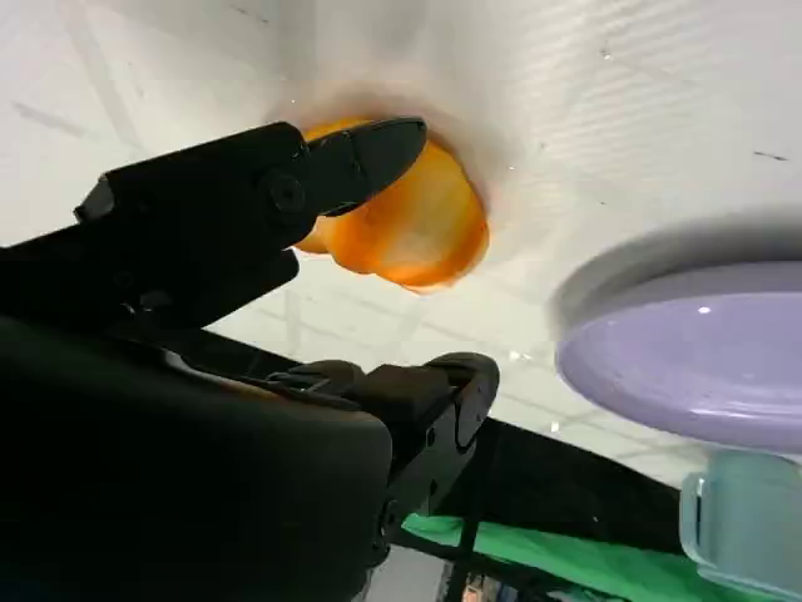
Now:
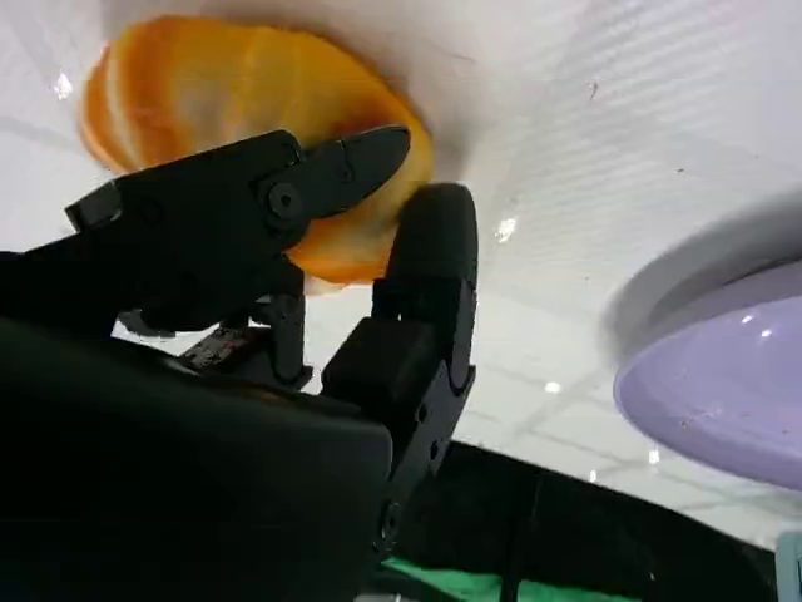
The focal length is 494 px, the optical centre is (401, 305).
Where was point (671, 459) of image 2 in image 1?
[603, 415]
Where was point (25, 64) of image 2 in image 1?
[81, 82]
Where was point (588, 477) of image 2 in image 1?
[545, 429]
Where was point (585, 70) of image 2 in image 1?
[538, 134]
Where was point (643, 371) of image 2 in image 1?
[580, 345]
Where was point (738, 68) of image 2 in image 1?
[640, 144]
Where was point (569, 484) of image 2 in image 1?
[526, 438]
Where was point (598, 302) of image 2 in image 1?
[547, 290]
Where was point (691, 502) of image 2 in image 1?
[624, 451]
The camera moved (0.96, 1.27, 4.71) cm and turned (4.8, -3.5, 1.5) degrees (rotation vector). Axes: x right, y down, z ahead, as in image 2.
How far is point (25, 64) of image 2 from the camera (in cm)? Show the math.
Match in image 1: (81, 82)
Lens distortion: small
With the camera's turn undone = (81, 82) rotated by (-4.8, 3.5, -1.5) degrees = (127, 144)
Parallax in x = 127 - 25 = 102 px
Pixels from centre = 127 - 401 = -274 px
Depth = (focal length * move right - pixels from centre * move ahead) / parallax = (494 * 0.96 - (-274) * 4.71) / 102 = (474.24 - (-1290.54)) / 102 = 1764.78 / 102 = 17.3 cm
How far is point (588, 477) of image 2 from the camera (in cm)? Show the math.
Match in image 1: (545, 429)
Lens distortion: small
With the camera's turn undone = (545, 429) rotated by (-4.8, 3.5, -1.5) degrees = (586, 473)
Parallax in y = 473 - 477 = -4 px, too small to triangulate
Depth ≈ 44.9 cm
